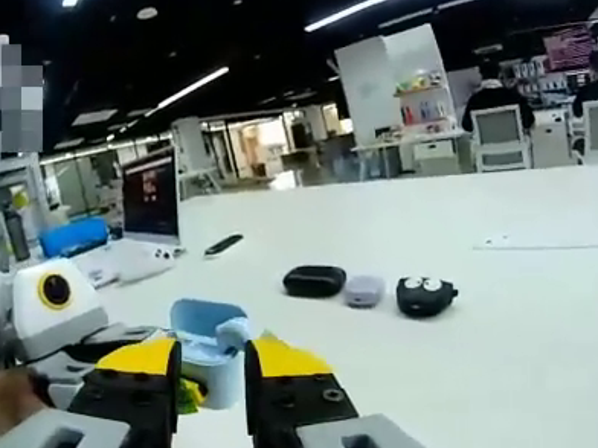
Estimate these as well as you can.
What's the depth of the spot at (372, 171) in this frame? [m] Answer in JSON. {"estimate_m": 4.12}
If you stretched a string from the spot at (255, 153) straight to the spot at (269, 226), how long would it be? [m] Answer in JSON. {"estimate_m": 4.46}
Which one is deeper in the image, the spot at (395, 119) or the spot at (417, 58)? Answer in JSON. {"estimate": "spot at (395, 119)"}
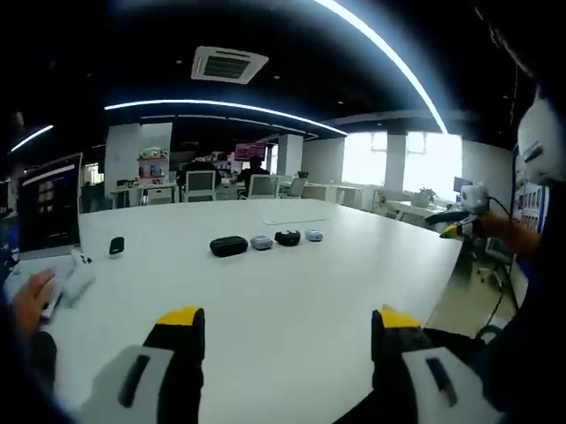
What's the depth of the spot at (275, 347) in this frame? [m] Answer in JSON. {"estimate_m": 0.18}
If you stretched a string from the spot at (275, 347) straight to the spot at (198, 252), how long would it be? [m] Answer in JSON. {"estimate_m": 0.30}
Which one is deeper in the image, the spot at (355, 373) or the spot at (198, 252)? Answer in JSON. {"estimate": "spot at (198, 252)"}
